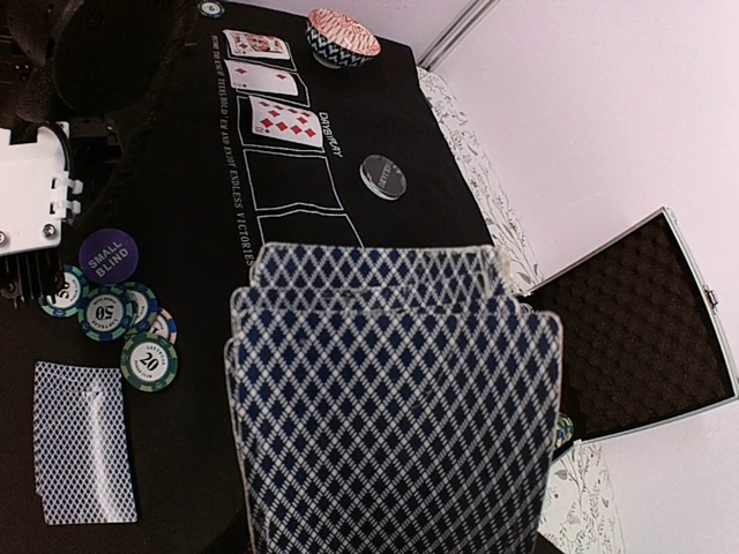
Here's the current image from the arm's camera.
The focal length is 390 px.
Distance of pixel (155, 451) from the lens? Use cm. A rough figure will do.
21
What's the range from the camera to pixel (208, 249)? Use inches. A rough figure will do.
12
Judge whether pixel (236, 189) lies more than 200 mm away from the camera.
Yep
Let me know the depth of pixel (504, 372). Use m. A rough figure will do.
0.06
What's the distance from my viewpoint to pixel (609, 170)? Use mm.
480
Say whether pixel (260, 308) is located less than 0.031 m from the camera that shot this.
Nope
